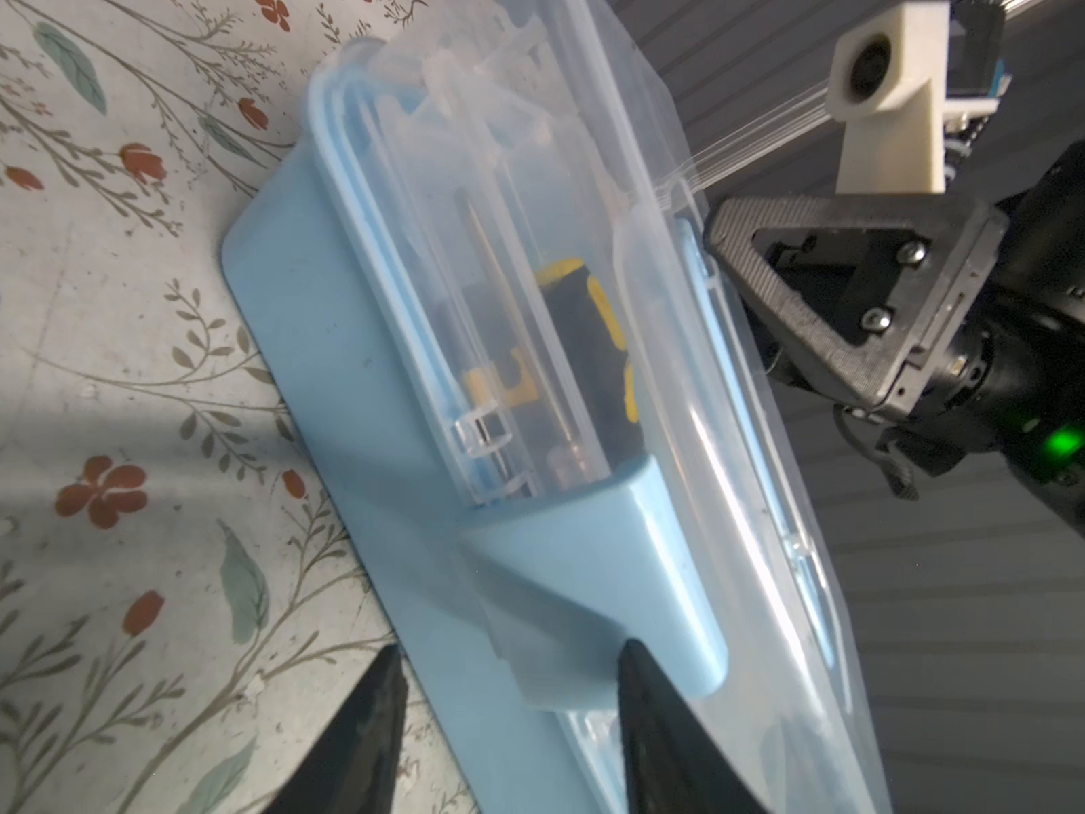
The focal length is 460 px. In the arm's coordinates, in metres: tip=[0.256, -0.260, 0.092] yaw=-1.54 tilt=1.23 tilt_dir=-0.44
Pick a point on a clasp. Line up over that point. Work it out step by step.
Clasp: at (597, 585)
Where the gripper would land: (296, 680)
Gap right in the picture ≈ 0.006 m
Gap up in the picture ≈ 0.015 m
Picture right, in the arm's axes = (cos(yaw), sin(yaw)) = (cos(-1.54), sin(-1.54)) = (0.031, -1.000)
Picture up, in the arm's axes = (-sin(yaw), cos(yaw)) = (1.000, 0.031)
Move = gap right × picture right + gap up × picture up = 0.006 × (0.031, -1.000) + 0.015 × (1.000, 0.031) = (0.015, -0.006) m
New position = tip + move = (0.256, -0.260) + (0.015, -0.006) = (0.271, -0.266) m
Distance to move = √(0.015² + (-0.006)²) = 0.016 m
Lined up before moving (within 0.02 m)? 0.016 < 0.02, so yes
